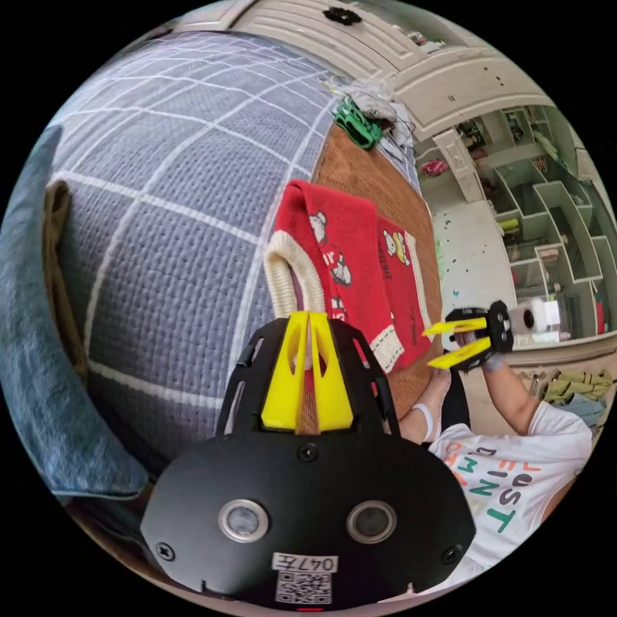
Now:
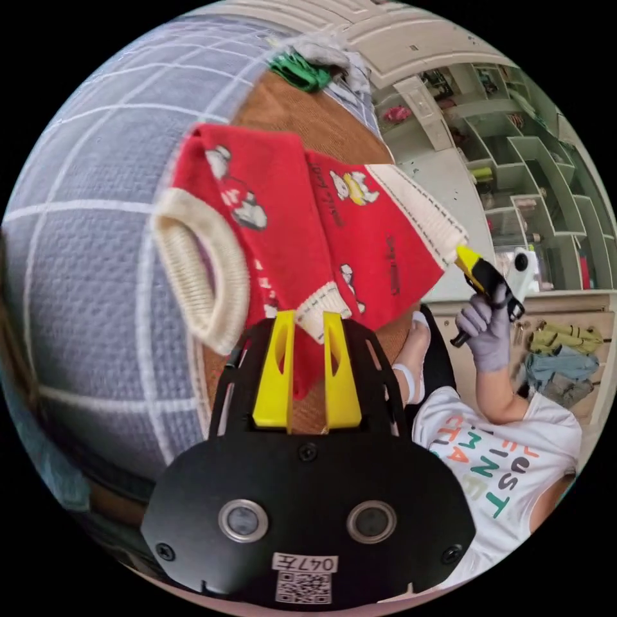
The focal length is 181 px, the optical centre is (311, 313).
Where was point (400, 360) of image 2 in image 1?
[422, 401]
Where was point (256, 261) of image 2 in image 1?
[331, 302]
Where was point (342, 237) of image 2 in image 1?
[389, 289]
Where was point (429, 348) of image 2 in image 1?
[448, 391]
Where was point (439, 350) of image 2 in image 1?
[458, 396]
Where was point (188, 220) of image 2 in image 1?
[291, 260]
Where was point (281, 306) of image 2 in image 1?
hidden
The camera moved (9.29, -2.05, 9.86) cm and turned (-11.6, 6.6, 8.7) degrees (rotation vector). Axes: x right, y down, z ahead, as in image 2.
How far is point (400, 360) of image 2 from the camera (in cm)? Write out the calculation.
In image 1: (422, 401)
Lens distortion: too large to triangulate
Estimated depth ≈ 70.3 cm
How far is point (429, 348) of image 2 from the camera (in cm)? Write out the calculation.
In image 1: (448, 391)
Lens distortion: too large to triangulate
Estimated depth ≈ 75.5 cm
